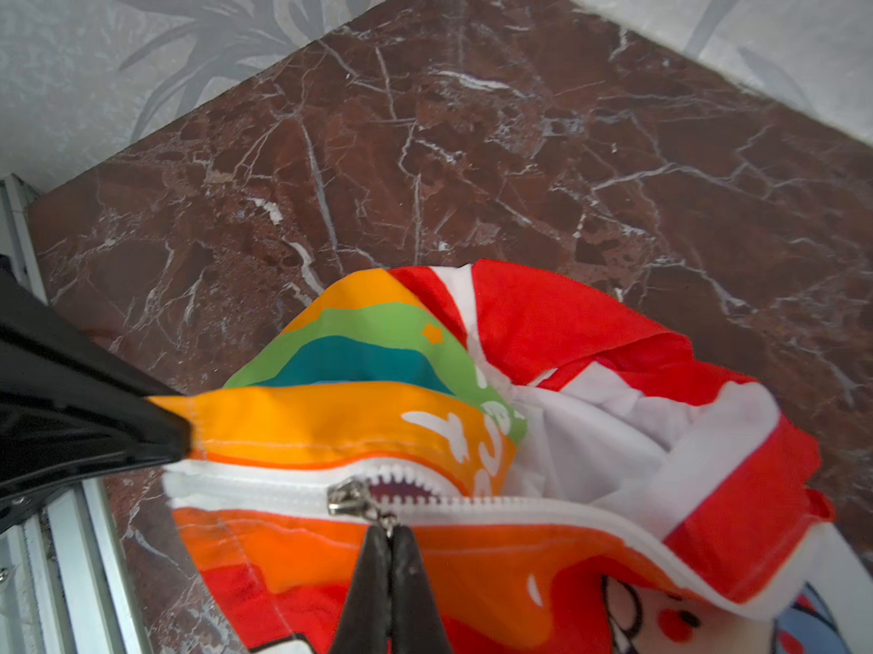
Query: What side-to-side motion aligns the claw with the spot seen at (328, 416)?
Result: The lateral offset of the spot seen at (328, 416) from the gripper fingertips is 1.6 cm left.
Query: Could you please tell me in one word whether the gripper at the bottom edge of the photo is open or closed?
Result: Closed
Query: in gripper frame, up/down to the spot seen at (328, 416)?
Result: Aligning the fingers with the spot seen at (328, 416), as seen in the wrist camera, takes a vertical move of 1.5 cm up.
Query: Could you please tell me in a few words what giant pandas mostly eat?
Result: Mostly bamboo
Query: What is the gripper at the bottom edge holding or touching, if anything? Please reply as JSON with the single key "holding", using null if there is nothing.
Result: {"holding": "zipper pull"}
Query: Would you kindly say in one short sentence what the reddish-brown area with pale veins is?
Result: It is a marble-patterned surface.
